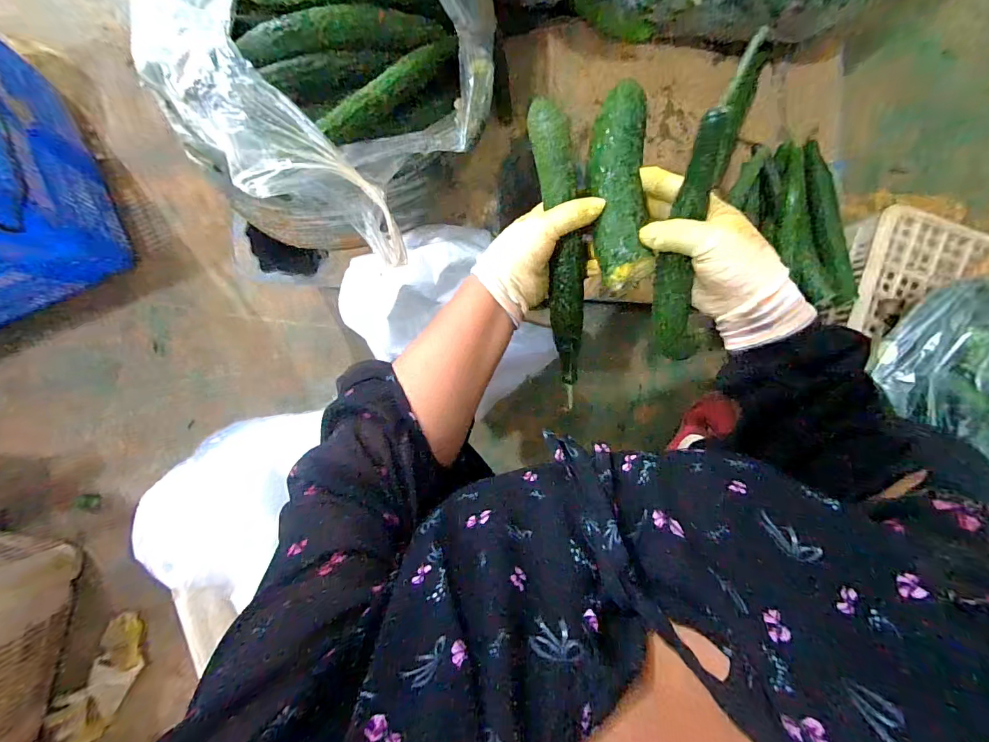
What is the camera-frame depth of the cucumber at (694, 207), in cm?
35.3
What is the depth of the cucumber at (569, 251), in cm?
40.5
